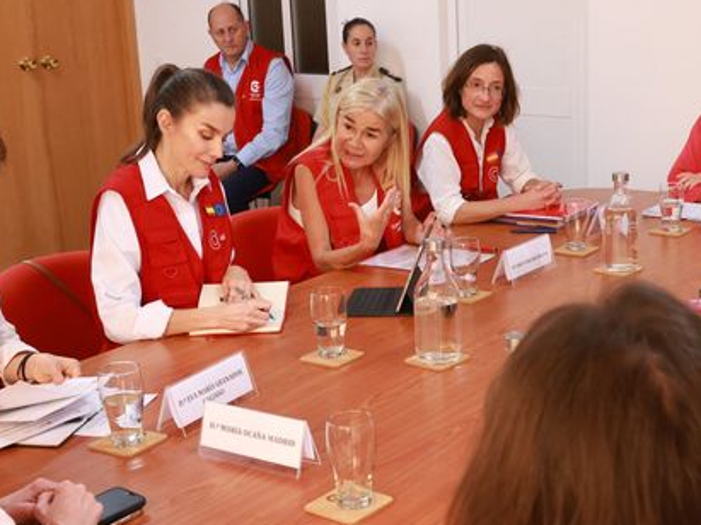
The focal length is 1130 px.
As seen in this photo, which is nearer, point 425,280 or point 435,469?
point 435,469

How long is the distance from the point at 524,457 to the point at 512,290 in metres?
2.17

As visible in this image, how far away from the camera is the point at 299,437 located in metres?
1.93

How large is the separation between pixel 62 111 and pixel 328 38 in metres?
1.65

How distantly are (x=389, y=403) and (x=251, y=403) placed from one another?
0.28 meters

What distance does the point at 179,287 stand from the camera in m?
3.04

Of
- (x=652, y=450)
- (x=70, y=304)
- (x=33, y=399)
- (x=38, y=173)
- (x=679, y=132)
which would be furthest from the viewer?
(x=38, y=173)

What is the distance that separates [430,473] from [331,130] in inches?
77.1

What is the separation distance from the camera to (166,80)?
10.1 ft

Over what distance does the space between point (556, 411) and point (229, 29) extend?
5.89 metres

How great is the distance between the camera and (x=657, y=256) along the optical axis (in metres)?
3.26

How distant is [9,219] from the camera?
6846 mm

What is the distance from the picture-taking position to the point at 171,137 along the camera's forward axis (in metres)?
3.02

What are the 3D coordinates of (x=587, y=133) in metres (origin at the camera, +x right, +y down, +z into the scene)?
(1.24, -0.68, 5.81)

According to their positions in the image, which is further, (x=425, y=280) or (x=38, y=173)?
(x=38, y=173)

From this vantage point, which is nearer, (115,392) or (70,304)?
(115,392)

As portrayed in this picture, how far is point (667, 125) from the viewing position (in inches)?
216

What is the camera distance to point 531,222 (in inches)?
148

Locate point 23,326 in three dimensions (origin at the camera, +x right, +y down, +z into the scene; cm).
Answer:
(-79, 16, 292)

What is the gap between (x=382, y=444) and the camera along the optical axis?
2056 mm

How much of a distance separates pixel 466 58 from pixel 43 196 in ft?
11.8

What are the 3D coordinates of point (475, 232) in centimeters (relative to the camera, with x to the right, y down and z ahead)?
(42, -10, 377)

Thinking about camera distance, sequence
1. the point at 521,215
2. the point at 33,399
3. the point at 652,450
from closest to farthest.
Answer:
the point at 652,450, the point at 33,399, the point at 521,215
